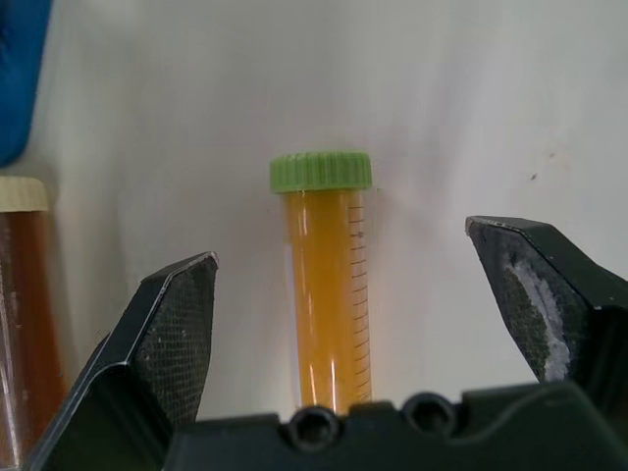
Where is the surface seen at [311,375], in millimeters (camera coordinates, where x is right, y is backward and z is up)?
(1, -131, -47)

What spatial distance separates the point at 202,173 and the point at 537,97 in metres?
0.125

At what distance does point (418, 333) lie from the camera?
0.466ft

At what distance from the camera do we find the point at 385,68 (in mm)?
139

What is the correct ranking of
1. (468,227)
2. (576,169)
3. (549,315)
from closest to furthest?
(549,315), (468,227), (576,169)

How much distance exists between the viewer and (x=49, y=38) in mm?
148

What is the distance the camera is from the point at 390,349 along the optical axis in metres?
0.143

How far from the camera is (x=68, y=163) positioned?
0.490ft

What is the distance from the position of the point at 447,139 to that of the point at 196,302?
105mm

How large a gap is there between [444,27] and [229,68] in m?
0.080

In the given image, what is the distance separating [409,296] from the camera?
14.2 centimetres

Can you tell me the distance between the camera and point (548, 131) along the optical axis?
0.137 metres

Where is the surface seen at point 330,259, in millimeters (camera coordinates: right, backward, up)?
(7, -128, -8)

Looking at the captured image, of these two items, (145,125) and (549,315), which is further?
(145,125)

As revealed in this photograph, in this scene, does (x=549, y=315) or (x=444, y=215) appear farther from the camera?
(x=444, y=215)

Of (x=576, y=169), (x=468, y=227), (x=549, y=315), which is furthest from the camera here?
(x=576, y=169)

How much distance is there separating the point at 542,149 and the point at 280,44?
0.336 ft

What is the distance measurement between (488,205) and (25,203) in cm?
17.4

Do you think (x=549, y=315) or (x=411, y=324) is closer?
(x=549, y=315)

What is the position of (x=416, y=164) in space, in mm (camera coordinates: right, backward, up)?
(39, -140, 26)

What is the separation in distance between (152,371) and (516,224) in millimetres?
77

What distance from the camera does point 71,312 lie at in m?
0.152

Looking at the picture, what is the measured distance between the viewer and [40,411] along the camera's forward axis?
0.476ft
